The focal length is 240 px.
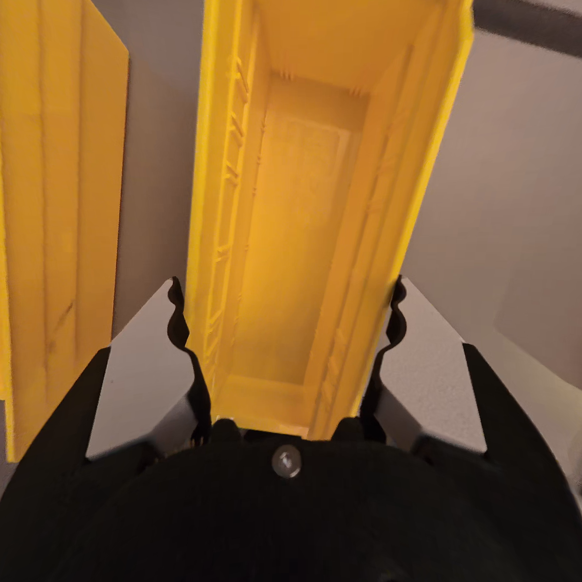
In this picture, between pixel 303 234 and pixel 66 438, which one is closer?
pixel 66 438

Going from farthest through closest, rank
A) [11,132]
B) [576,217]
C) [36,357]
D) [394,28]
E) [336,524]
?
[576,217]
[36,357]
[394,28]
[11,132]
[336,524]

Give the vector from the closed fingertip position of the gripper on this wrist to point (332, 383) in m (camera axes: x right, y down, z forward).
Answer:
(0.031, 0.080, 0.023)

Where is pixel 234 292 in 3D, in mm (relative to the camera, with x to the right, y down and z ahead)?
(-45, 2, 195)

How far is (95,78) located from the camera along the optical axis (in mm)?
150

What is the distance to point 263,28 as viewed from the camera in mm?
143

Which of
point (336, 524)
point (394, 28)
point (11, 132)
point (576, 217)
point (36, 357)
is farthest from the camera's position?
point (576, 217)

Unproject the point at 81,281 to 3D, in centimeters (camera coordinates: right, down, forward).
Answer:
(-15.2, -0.7, 17.7)

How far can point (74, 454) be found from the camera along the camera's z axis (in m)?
0.055

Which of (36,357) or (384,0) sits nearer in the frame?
(384,0)

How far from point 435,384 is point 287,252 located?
0.164 metres

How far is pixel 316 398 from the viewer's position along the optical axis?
0.671 ft

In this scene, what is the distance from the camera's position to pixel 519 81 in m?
0.188

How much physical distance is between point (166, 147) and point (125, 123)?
0.111 feet

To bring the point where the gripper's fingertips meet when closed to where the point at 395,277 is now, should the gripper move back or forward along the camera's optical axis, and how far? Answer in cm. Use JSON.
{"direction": "back", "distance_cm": 2.8}

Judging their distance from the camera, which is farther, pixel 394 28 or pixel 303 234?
pixel 303 234

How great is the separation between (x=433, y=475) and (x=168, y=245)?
0.755 feet

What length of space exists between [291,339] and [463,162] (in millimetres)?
213

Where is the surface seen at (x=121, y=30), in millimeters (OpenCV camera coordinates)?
(-122, -187, 175)

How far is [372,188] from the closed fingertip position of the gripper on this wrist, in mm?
76

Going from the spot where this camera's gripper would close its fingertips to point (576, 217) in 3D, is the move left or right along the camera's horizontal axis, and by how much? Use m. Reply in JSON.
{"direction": "right", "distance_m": 0.256}

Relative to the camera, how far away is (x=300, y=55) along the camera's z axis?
0.519 ft

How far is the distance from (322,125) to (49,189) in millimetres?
181

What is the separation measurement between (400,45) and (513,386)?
327 millimetres

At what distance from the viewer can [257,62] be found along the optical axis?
147 millimetres

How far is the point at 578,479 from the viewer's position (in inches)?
12.91

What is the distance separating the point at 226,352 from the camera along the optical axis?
0.678 ft
